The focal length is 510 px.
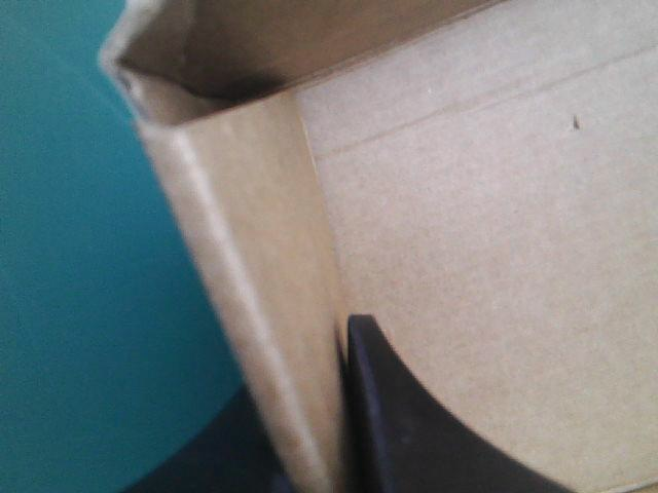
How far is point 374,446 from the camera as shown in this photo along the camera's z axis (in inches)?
2.72

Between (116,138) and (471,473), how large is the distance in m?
0.169

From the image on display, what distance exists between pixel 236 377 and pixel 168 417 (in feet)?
0.104

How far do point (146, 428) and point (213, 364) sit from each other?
0.037m

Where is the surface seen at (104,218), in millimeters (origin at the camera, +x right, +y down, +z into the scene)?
(-82, -1, 191)

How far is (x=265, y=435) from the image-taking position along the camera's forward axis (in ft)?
0.238

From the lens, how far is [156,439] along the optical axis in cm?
20.2

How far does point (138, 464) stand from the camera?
0.667ft

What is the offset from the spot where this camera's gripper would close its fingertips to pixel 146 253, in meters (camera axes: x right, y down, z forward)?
(-0.069, -0.019, 0.073)

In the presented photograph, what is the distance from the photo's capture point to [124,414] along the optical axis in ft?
0.659

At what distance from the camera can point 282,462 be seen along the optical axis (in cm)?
6.6

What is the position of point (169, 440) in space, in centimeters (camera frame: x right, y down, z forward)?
(-6.1, 8.7, 20.2)

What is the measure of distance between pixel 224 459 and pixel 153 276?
138 mm

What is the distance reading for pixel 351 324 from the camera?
11.1 centimetres

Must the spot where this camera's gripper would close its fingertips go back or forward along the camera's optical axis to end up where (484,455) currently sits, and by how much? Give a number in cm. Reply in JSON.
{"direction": "back", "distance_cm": 5.5}

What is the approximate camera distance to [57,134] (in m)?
0.187

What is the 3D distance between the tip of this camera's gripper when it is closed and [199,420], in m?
0.107

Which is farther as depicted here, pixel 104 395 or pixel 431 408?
pixel 104 395

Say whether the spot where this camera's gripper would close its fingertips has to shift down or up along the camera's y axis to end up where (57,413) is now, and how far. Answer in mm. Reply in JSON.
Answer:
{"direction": "down", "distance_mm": 43}

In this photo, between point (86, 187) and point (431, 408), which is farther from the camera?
point (86, 187)

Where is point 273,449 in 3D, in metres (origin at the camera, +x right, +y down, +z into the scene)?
(-0.007, 0.031, 0.069)

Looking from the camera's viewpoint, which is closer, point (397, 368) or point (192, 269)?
point (397, 368)

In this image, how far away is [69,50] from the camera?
0.603ft

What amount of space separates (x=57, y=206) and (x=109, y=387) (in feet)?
0.238

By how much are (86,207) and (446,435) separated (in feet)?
0.537
